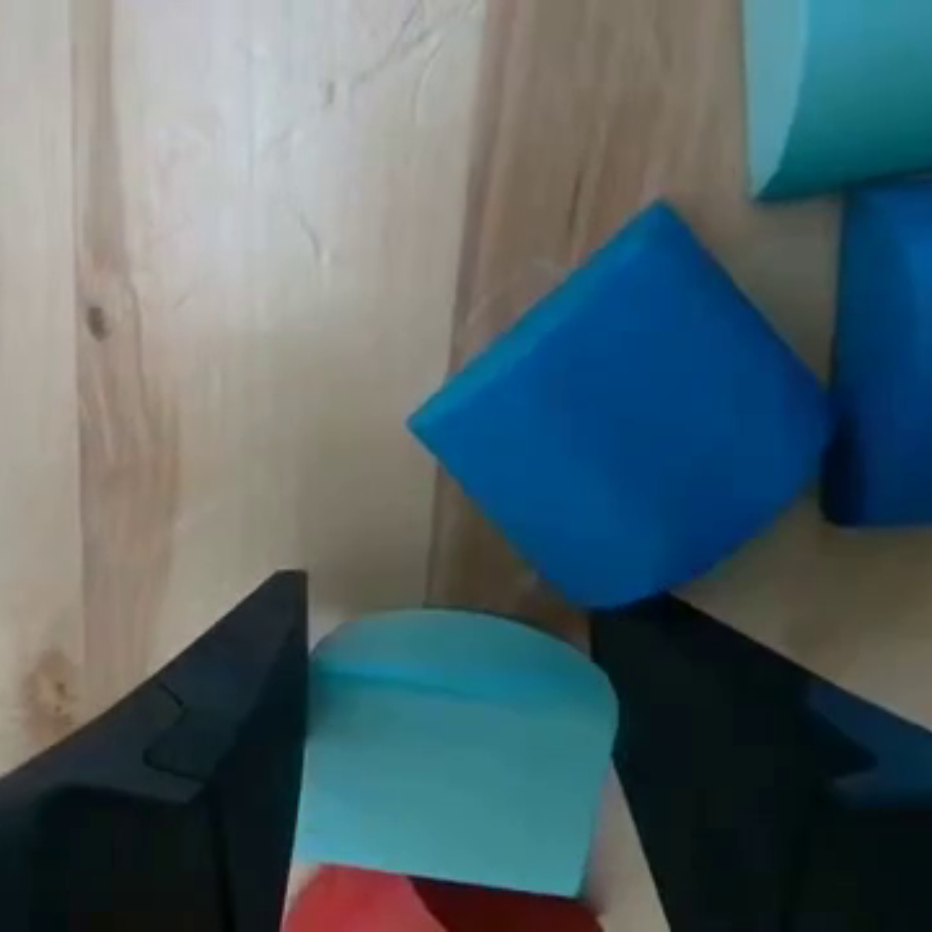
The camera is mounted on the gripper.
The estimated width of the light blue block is 3 cm.
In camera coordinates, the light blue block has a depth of 10 cm.
